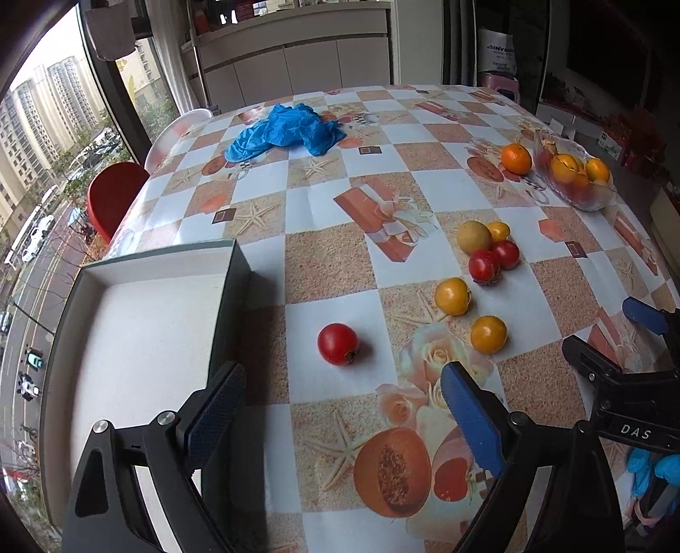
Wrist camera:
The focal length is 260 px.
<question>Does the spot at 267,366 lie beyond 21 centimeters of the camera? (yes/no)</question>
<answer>No</answer>
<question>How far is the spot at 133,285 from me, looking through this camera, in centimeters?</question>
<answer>19.5</answer>
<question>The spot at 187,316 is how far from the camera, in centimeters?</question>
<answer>17.3</answer>
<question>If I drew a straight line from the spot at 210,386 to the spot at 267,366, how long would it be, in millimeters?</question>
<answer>70</answer>
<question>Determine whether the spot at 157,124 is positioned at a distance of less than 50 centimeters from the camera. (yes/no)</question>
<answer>No</answer>
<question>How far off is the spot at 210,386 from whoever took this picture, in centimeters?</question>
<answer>8.3</answer>
